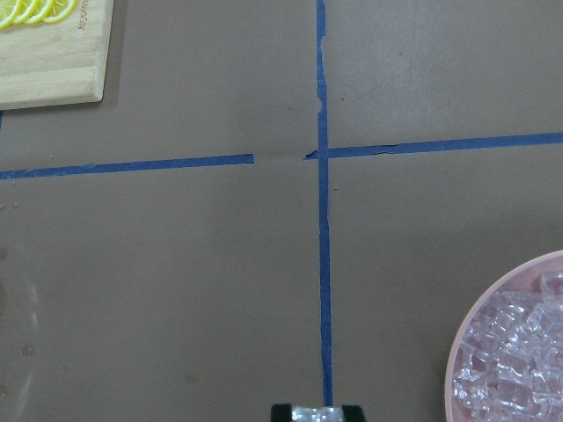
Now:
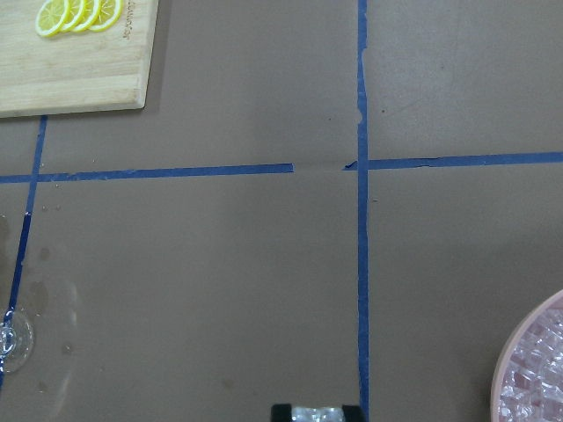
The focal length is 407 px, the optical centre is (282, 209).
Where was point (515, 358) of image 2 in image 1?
[471, 341]
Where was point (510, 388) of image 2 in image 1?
[467, 370]
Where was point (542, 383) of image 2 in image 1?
[498, 365]
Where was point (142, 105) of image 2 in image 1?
[99, 97]
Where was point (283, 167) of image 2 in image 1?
[245, 158]
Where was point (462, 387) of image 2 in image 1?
[423, 372]
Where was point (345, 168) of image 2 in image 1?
[305, 157]
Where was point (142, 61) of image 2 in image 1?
[98, 52]
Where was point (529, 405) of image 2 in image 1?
[485, 387]
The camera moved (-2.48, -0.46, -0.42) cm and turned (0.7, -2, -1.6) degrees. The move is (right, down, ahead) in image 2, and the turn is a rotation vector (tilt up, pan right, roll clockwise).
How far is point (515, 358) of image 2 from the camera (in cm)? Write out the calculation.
In image 1: (471, 341)
Lens distortion: small
Without the rotation = (471, 341) rotated by (-0.7, 2, 1.6) degrees = (485, 354)
Disparity in x = 485 - 515 = -30 px
Pixels from centre = 485 - 282 = 203 px
Depth = (focal length * move right - pixels from centre * move ahead) / disparity = (407 * (-2.48) - 203 * (-0.42)) / (-30) = (-1009.36 - (-85.26)) / (-30) = -924.1 / (-30) = 30.8 cm
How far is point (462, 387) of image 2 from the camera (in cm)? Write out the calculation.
In image 1: (423, 372)
Lens distortion: small
Without the rotation = (423, 372) rotated by (-0.7, 2, 1.6) degrees = (435, 384)
Disparity in x = 435 - 462 = -27 px
Pixels from centre = 435 - 282 = 153 px
Depth = (focal length * move right - pixels from centre * move ahead) / disparity = (407 * (-2.48) - 153 * (-0.42)) / (-27) = (-1009.36 - (-64.26)) / (-27) = -945.1 / (-27) = 35.0 cm
